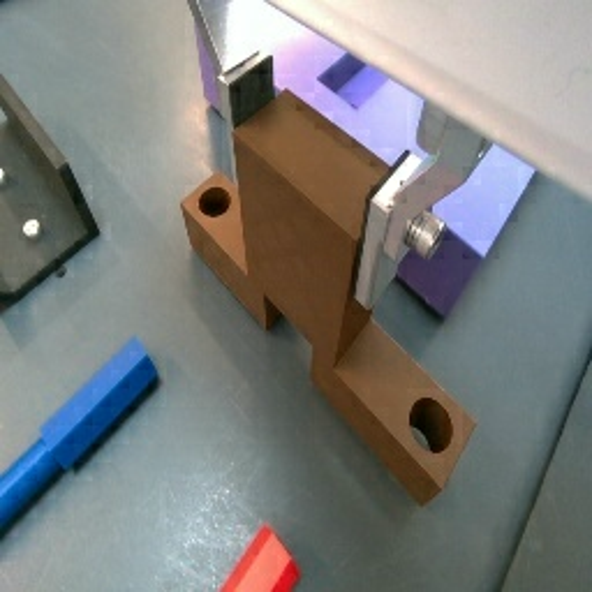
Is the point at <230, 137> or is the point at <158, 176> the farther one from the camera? The point at <158, 176>.
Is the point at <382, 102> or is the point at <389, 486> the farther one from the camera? The point at <382, 102>.
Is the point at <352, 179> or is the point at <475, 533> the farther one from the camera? The point at <475, 533>.
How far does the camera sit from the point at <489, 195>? 196 mm.
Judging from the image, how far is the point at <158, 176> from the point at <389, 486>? 220 mm.
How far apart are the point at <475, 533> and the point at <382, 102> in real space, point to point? 189 mm.
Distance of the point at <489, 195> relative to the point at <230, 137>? 143 mm.
